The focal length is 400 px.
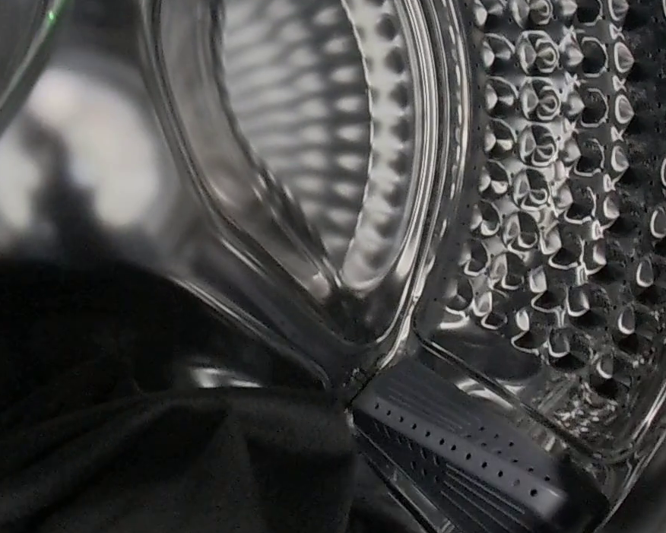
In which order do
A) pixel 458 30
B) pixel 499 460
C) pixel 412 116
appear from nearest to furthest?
1. pixel 499 460
2. pixel 458 30
3. pixel 412 116

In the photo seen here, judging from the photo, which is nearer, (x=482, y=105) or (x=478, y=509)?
(x=478, y=509)

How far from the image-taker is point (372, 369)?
1.033ft

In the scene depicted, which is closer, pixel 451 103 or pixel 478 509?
pixel 478 509

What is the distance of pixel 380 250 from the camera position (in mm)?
311

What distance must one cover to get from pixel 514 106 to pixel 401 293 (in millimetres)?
155

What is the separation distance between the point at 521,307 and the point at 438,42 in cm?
18.8

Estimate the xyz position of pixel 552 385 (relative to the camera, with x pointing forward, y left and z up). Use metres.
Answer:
(0.242, -0.141, -0.067)

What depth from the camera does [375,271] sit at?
0.308m

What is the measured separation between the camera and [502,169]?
0.911ft

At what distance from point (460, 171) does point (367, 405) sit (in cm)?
18.0

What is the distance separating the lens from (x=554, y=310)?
0.821ft

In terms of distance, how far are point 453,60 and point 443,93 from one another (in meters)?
0.025

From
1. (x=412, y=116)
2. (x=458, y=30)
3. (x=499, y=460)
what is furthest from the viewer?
(x=412, y=116)

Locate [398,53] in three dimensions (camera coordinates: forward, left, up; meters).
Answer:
(0.283, -0.053, 0.151)

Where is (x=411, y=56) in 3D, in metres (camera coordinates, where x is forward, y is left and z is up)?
(0.291, -0.064, 0.153)

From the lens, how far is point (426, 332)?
317 mm

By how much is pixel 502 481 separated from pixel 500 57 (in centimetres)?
24.7

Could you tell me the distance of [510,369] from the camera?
0.869ft

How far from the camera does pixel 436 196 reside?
0.319m

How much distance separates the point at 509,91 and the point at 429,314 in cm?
16.6

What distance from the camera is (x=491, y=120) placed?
0.907ft

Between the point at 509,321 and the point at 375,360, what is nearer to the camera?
the point at 509,321
